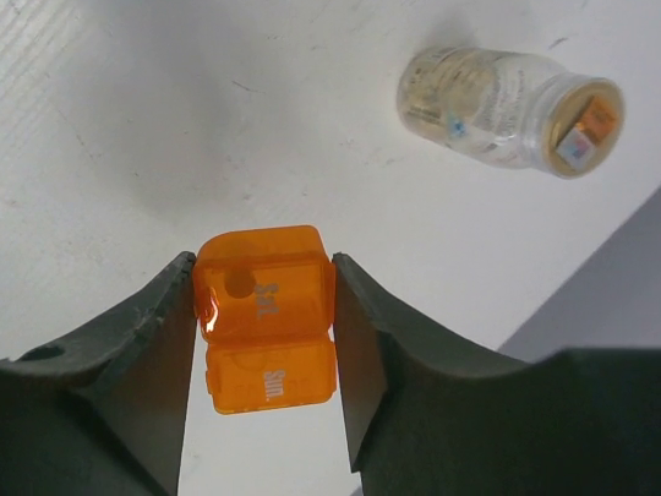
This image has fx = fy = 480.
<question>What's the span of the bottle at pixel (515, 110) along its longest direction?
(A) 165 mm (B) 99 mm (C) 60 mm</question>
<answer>B</answer>
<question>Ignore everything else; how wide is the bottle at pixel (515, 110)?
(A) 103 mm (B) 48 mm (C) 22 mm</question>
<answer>B</answer>
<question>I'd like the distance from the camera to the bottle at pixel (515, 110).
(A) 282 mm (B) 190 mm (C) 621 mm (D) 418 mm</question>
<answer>B</answer>
